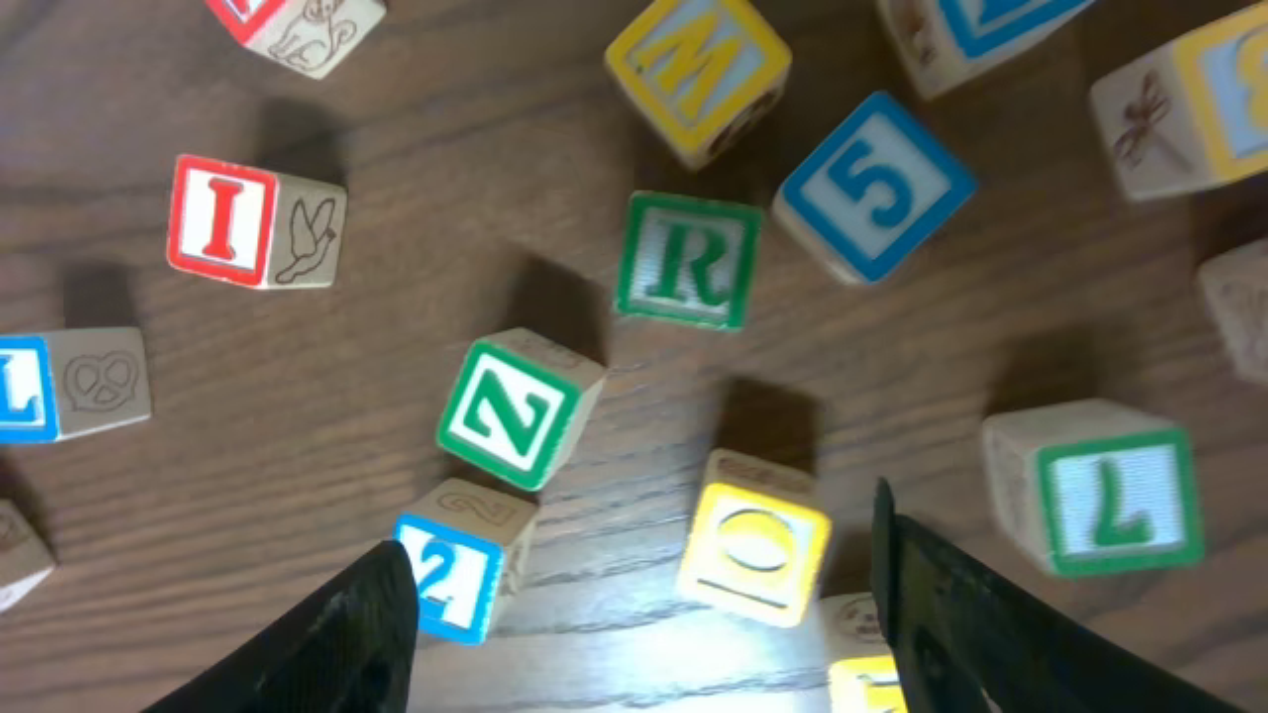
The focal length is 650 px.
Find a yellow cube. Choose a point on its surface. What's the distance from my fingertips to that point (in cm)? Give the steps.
Where the fingertips would meet: pixel (626, 589), depth ≈ 9.5 cm
Yellow cube: pixel (759, 533), depth ≈ 14.9 cm
Ahead = object depth - fingertip depth = 14.9 - 9.5 = 5.4 cm
Right of the fingertips ≈ 3.1 cm
Down from the fingertips ≈ 0.7 cm
Distance = sqrt(ahead^2 + right^2 + down^2) = sqrt(5.4^2 + 3.1^2 + 0.7^2) = 6.3 cm
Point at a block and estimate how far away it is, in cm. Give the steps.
Location: (878, 187)
Edge pixels: (821, 145), (921, 244)
Apparent span = sqrt((921 - 821)^2 + (244 - 145)^2) = 141 px
True span ≈ 3.0 cm
Distance from the camera = focal length * true span / apparent span = 650 * 3.0 / 141 = 13.8 cm
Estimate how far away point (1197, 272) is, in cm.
15.6
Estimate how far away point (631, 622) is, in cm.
19.0
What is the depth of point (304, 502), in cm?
20.4
